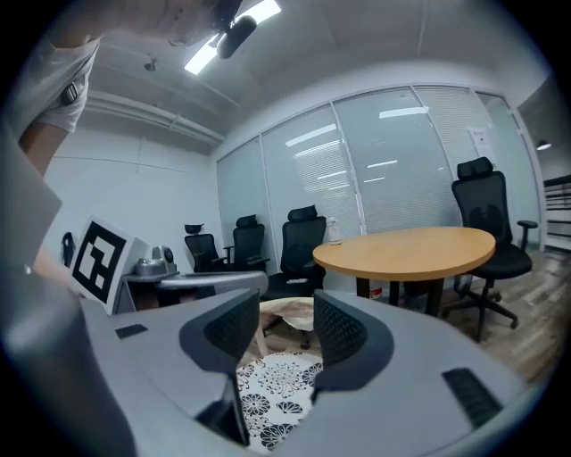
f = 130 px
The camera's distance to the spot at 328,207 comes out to one hundred forty-two centimetres.
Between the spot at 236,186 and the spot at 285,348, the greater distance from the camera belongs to the spot at 236,186.
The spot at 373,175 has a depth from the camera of one hundred sixteen centimetres.
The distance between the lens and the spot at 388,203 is one hundred eleven centimetres.
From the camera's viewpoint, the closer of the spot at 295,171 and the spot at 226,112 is the spot at 295,171.
